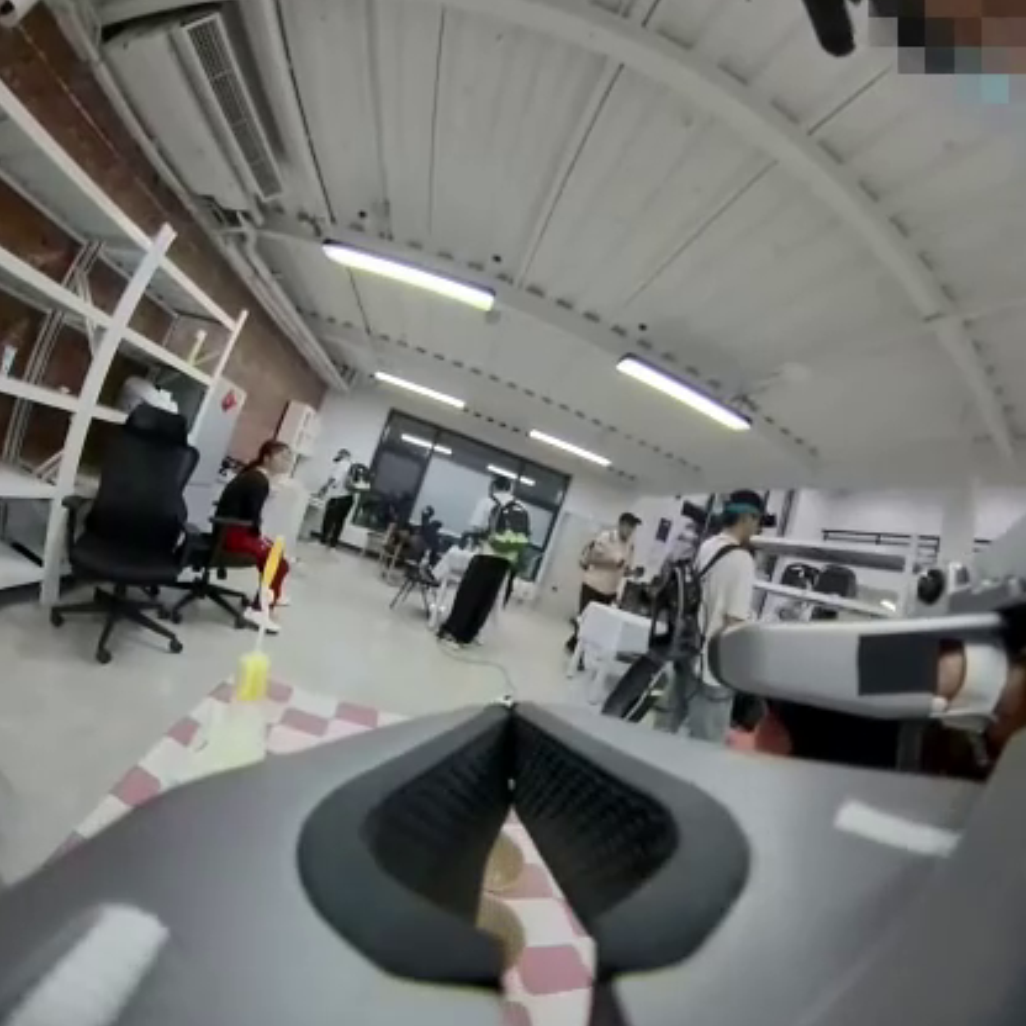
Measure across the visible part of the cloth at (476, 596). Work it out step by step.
True size ~ 81.4 cm
Edge pixels: (458, 639), (494, 555)
Size in the image = sqrt((494 - 458)**2 + (639 - 555)**2) = 91 px
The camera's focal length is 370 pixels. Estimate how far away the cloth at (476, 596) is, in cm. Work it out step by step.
Distance = focal length * true size / size in the image = 370 * 81.4 / 91 = 331.0 cm
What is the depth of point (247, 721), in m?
0.415
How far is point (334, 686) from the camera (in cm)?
183.6
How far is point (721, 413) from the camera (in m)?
2.514
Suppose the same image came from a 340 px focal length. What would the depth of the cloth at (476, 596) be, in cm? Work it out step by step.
Distance = focal length * true size / size in the image = 340 * 81.4 / 91 = 304.1 cm
